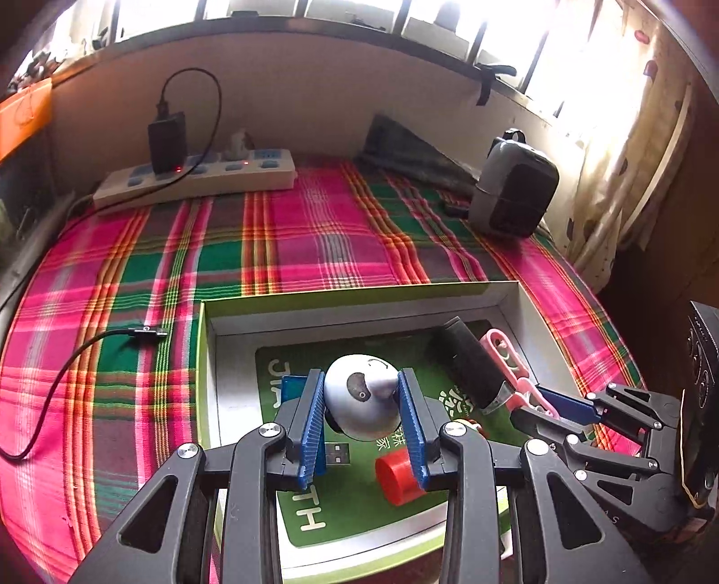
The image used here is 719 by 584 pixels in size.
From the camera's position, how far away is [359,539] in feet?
0.343

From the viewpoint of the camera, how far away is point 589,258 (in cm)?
43.4

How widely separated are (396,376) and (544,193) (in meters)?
0.327

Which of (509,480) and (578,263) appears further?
(578,263)

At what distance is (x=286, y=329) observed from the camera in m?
0.171

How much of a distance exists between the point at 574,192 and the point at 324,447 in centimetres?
64.1

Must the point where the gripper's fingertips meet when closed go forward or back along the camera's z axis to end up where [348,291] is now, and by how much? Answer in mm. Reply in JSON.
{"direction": "forward", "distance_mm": 35}

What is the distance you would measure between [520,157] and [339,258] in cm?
24.0

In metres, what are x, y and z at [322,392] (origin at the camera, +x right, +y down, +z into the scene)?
(-0.016, 0.038, 0.118)

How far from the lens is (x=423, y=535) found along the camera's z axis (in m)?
0.109

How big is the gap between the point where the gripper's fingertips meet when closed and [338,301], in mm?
54

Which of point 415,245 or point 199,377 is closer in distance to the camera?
point 199,377

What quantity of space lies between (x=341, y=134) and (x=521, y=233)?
29.8cm

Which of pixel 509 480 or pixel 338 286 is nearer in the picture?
pixel 509 480

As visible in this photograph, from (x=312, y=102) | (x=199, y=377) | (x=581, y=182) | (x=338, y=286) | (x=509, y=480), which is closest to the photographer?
(x=509, y=480)

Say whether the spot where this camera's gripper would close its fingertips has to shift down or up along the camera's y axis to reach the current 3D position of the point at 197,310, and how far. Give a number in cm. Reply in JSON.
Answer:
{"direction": "up", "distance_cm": 3.1}

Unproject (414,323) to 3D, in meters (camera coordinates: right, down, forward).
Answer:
(0.041, 0.013, 0.201)

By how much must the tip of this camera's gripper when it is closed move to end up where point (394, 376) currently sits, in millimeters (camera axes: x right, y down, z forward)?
(16, -4, -13)

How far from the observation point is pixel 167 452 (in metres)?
0.109

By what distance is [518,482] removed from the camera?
0.200ft

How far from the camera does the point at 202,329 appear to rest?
0.423ft

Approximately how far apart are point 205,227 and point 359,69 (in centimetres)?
30.1

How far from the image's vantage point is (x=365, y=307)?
17.9 cm

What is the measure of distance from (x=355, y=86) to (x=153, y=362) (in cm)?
40.4

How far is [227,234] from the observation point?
0.736ft

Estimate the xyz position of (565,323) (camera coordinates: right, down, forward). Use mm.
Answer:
(243, 21, 261)

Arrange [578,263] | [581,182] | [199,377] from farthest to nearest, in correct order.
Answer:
[578,263] > [581,182] > [199,377]
